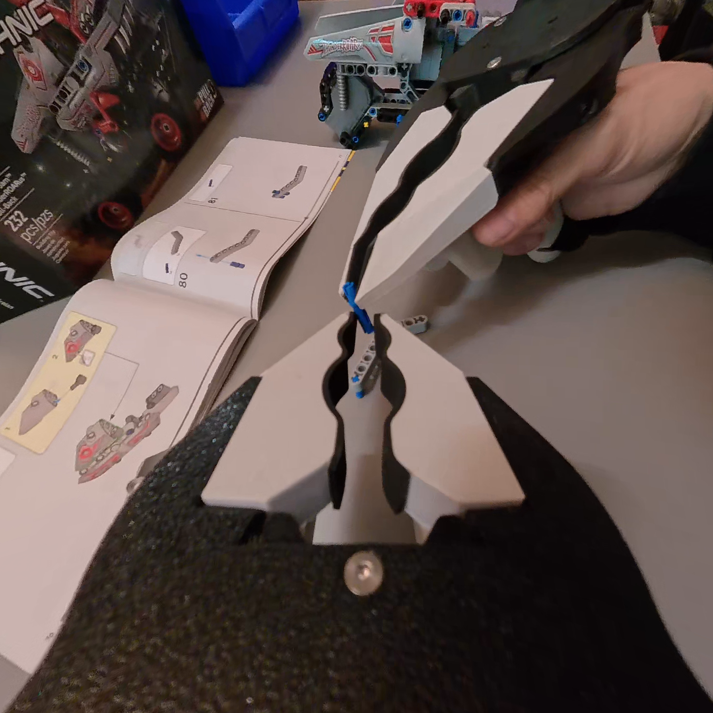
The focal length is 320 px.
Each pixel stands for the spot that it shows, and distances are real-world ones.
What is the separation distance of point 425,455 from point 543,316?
0.168 meters

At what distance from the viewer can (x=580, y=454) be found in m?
0.163

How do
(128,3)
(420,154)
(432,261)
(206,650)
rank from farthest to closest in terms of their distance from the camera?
(128,3)
(432,261)
(420,154)
(206,650)

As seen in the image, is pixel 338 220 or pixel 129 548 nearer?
pixel 129 548

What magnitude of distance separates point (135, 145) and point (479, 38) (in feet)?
0.892

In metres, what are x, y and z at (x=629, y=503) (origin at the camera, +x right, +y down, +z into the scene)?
(0.129, 0.069, 0.150)

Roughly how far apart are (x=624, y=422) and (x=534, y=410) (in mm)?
44

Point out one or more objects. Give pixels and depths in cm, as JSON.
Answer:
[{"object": "grey bent beam", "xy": [367, 363], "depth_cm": 19.6}, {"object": "set box", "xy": [64, 89], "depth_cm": 21.8}, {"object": "blue pin", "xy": [358, 309], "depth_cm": 13.6}, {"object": "part-built truck", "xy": [390, 48], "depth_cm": 22.4}, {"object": "open instruction booklet", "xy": [239, 198], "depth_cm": 28.3}]

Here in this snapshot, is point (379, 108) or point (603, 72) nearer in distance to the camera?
point (603, 72)

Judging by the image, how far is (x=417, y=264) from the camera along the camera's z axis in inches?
4.79

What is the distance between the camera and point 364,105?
0.876 feet

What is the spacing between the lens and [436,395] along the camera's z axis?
0.090 m

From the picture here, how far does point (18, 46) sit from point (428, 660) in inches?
13.40

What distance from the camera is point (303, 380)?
0.315 ft

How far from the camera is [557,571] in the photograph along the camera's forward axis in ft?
0.176

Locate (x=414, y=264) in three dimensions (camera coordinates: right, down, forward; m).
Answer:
(0.022, -0.035, 0.121)

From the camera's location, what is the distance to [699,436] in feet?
0.520

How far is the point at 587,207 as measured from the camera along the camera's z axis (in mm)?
166
